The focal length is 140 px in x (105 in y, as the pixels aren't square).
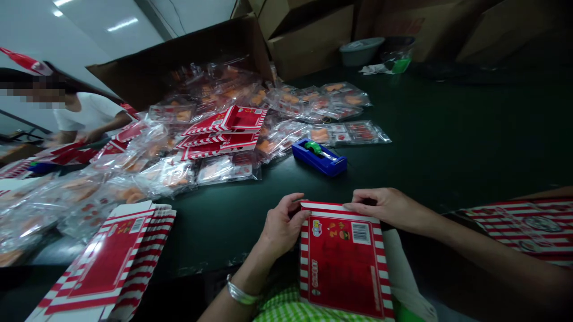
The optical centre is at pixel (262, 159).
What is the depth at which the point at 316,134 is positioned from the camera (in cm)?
48.4

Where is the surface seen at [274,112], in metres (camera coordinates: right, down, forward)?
(0.053, -0.270, 0.610)

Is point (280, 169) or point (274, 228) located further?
point (280, 169)

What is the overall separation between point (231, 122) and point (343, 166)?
14.31 inches

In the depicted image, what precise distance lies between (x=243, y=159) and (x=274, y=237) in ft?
0.99

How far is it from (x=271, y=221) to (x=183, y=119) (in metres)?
0.64

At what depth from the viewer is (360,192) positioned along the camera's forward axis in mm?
248

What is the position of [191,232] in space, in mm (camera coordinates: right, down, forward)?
(-199, 270, 396)

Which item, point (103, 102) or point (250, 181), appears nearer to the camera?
point (250, 181)

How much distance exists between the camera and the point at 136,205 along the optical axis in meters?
0.40

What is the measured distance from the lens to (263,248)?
0.712 ft

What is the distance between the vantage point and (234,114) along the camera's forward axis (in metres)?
0.47

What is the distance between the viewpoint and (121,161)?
0.60m

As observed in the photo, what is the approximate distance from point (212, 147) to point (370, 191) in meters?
0.48

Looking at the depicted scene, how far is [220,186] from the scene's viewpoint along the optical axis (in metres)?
0.45

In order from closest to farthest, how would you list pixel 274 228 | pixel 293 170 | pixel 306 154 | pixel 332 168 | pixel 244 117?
1. pixel 274 228
2. pixel 332 168
3. pixel 306 154
4. pixel 293 170
5. pixel 244 117

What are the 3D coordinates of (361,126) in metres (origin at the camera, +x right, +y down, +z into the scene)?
(0.325, -0.145, 0.464)

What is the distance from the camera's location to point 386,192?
0.22 meters

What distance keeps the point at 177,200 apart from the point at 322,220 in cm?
42.8

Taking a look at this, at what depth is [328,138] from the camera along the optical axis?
0.46 metres

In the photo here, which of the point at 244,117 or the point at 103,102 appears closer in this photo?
the point at 244,117

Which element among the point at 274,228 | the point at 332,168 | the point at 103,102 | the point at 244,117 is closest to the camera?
the point at 274,228

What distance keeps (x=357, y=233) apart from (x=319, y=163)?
19.6 cm
